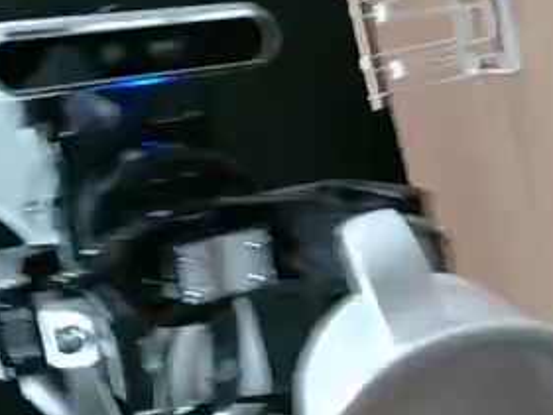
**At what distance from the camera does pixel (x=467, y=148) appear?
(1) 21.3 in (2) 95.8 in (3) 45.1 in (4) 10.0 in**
3

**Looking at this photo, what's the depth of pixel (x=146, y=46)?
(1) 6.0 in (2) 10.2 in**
2

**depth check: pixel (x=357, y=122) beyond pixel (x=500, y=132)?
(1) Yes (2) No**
1

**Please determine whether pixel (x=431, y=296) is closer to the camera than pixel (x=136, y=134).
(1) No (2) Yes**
2

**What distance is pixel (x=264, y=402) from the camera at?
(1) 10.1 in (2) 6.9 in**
1

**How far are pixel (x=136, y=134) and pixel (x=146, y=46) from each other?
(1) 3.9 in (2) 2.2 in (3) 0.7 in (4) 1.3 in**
4

